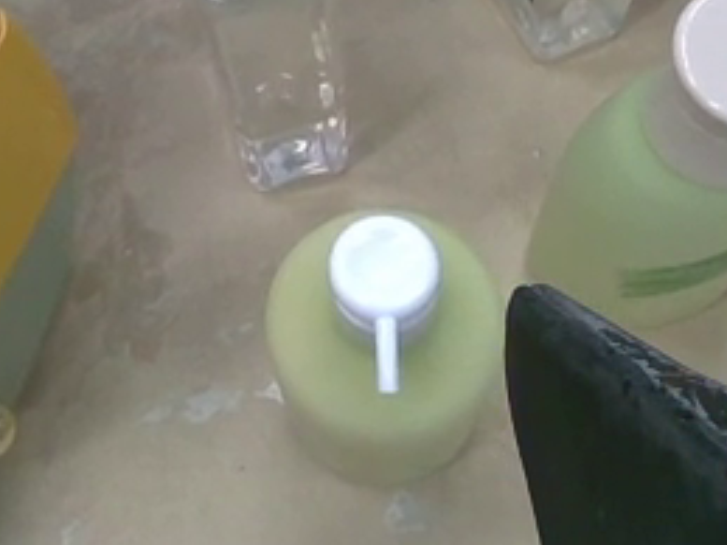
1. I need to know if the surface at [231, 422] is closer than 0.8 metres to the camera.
yes
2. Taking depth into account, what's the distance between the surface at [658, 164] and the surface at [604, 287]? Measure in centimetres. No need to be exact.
8
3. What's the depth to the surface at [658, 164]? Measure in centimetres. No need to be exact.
34
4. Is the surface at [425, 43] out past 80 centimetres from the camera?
no
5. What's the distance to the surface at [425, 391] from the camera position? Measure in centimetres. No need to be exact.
34
